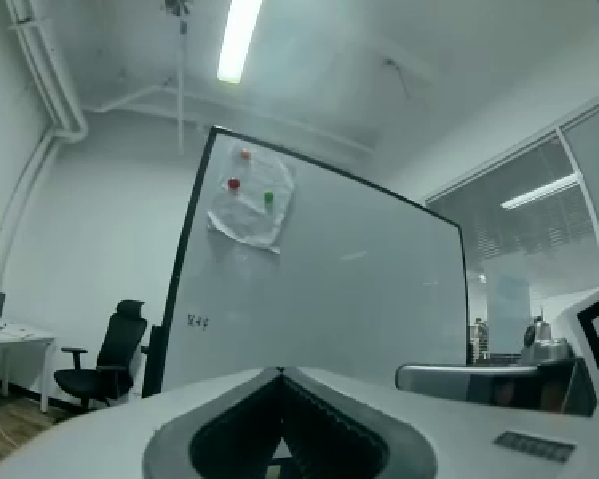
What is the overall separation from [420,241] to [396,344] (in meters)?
0.42

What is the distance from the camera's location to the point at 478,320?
5.017 feet

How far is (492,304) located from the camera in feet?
4.83

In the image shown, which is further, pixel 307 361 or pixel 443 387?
pixel 307 361

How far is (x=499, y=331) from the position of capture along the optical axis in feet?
4.51

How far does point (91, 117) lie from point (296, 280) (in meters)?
3.35

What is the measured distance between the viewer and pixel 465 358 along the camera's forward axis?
889mm

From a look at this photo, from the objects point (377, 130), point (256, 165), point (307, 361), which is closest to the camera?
point (307, 361)

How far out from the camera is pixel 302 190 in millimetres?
721

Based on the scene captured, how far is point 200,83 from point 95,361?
3087 millimetres

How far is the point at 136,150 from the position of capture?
237.1 cm

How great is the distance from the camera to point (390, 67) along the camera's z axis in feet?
7.04

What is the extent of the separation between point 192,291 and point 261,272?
17.4 cm

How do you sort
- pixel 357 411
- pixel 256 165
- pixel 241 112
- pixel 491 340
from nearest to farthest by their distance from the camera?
pixel 357 411 → pixel 256 165 → pixel 491 340 → pixel 241 112

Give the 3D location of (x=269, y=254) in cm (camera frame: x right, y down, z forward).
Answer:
(-7.8, 3.9, 61.7)

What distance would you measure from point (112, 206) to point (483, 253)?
3.44 metres

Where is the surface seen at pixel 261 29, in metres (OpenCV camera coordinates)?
(-0.320, -1.942, 1.814)

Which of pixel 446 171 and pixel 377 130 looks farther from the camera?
pixel 377 130

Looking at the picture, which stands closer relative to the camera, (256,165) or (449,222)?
(256,165)

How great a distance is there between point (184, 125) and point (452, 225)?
304.1 centimetres

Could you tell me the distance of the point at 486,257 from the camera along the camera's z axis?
1591 mm

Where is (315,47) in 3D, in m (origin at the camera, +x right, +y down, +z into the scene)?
(0.177, -1.859, 1.995)

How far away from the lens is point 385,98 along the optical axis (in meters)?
2.50
